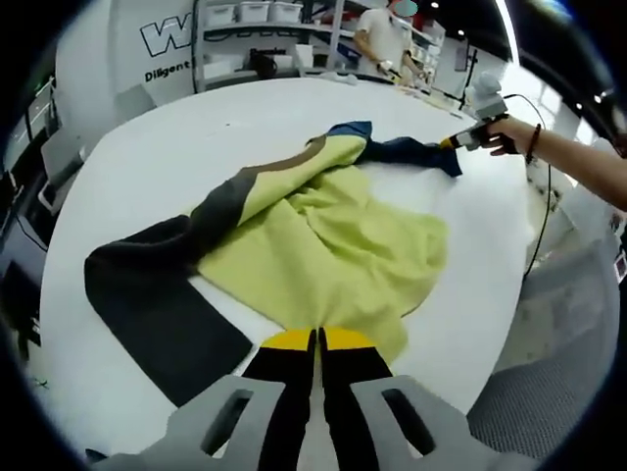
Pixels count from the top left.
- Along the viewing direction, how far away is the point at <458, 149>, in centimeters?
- 46.6cm
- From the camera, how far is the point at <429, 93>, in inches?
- 54.3in
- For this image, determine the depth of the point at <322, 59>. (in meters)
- 2.046m
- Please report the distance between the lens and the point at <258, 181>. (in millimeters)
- 206mm
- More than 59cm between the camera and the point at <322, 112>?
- No
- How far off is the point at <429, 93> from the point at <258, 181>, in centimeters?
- 203.1cm
